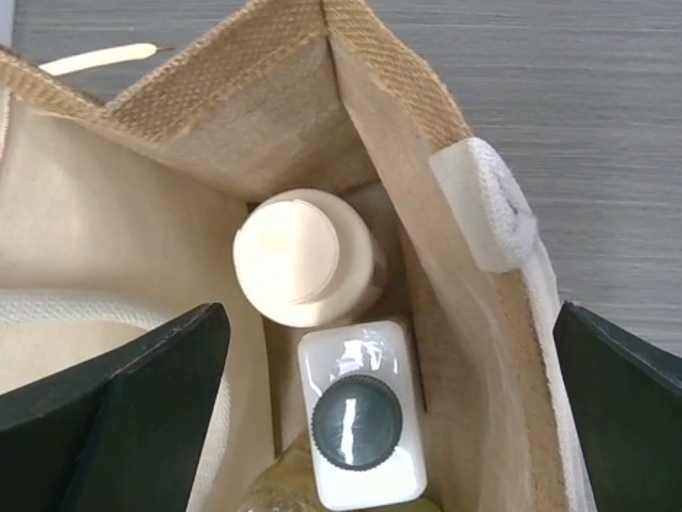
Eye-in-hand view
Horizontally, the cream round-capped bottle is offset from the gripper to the left.
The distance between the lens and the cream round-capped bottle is 9.7 inches.
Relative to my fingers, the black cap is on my left.
